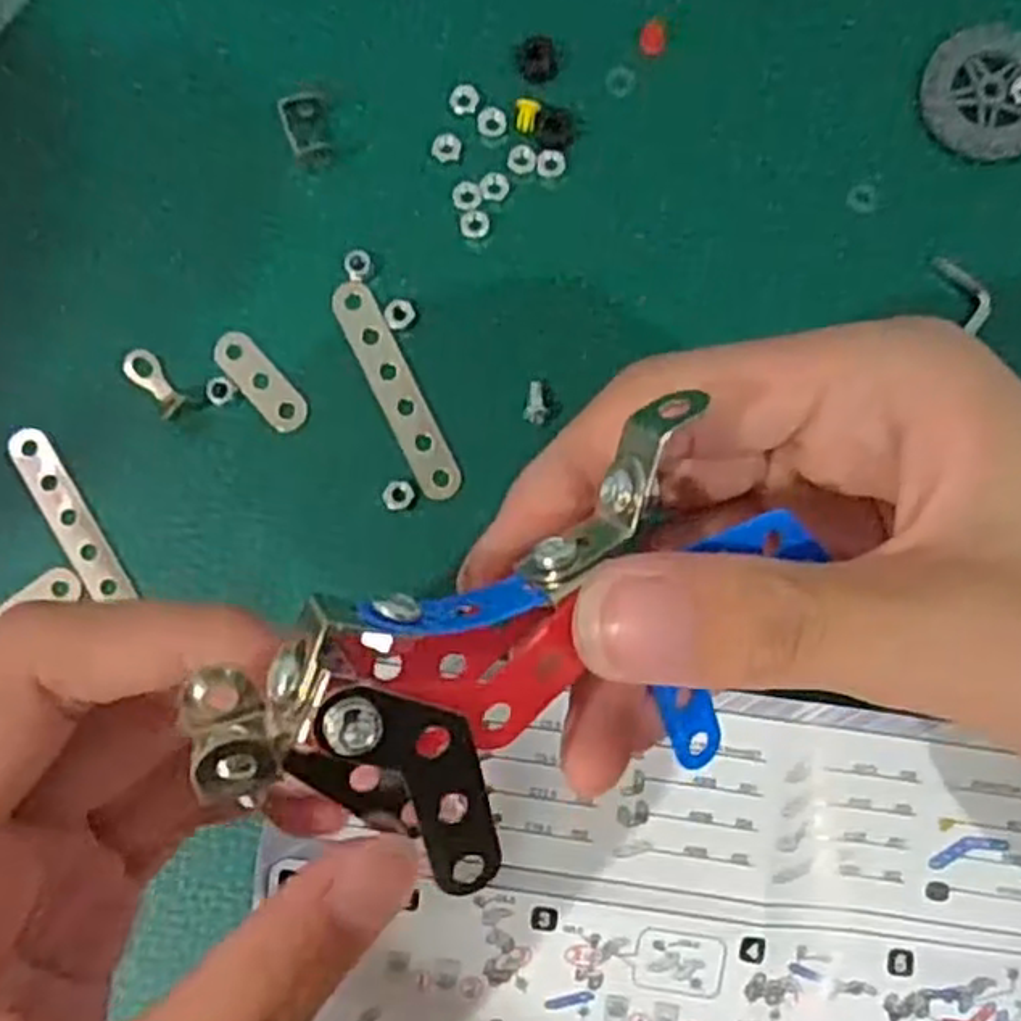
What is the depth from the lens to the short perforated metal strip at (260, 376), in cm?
23.9
